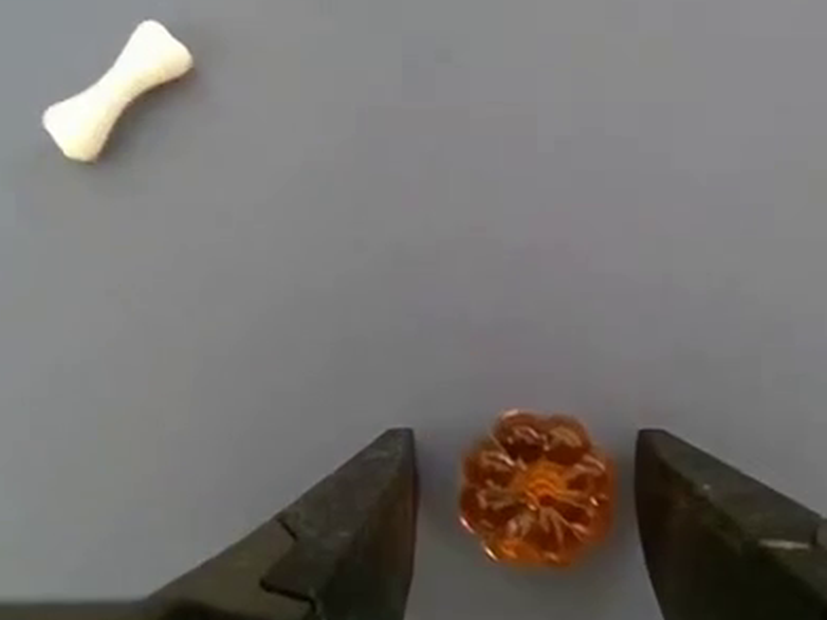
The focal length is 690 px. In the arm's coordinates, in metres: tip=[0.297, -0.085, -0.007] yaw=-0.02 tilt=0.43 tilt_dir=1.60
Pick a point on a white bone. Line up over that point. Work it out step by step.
White bone: pixel (153, 62)
Where the gripper would land: (533, 456)
Gap right in the image ~ -0.060 m
Gap up in the image ~ 0.061 m
Image right, in the arm's axes = (cos(yaw), sin(yaw)) = (cos(-0.02), sin(-0.02)) = (1.000, -0.020)
Image up, in the arm's axes = (-sin(yaw), cos(yaw)) = (0.020, 1.000)
Move = gap right * image right + gap up * image up = -0.060 * (1.000, -0.020) + 0.061 * (0.020, 1.000) = (-0.059, 0.062) m
Goal = tip + move = (0.297, -0.085) + (-0.059, 0.062) = (0.238, -0.023) m
Length of the move = sqrt((-0.059)**2 + 0.062**2) = 0.086 m
Already lined up (within 0.02 m)? 0.086 >= 0.02, so no
